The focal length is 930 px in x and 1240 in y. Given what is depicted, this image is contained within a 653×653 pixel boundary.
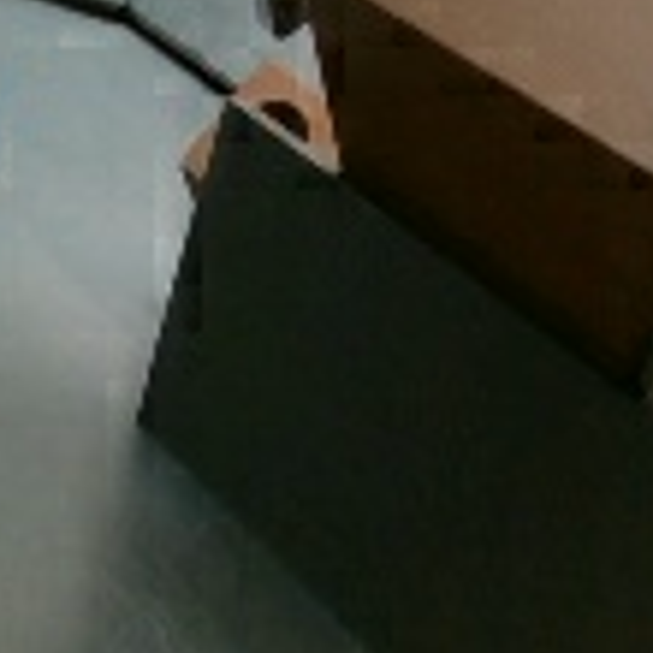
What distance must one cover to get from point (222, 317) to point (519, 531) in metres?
0.06

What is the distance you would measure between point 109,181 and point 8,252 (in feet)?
0.25

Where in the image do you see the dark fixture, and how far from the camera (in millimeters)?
(454,614), 142 millimeters

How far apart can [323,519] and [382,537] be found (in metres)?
0.01

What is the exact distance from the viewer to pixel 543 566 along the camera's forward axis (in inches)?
5.28

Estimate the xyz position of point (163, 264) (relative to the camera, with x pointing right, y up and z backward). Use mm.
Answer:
(-42, 12, -250)

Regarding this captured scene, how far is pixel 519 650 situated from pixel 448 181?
0.05 m

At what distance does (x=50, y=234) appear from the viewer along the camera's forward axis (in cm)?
23.2

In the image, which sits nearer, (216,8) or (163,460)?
(163,460)

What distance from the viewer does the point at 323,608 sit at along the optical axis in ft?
0.51

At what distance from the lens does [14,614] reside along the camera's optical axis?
0.405 feet

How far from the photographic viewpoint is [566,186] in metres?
0.12

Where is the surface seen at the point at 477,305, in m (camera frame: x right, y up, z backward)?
(0.023, 0.002, -0.139)

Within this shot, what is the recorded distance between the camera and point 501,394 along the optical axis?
13.7 centimetres

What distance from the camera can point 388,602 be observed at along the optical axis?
149mm

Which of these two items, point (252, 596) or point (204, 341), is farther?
point (204, 341)

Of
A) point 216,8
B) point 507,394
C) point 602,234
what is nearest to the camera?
point 602,234

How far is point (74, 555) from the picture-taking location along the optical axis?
13.8cm
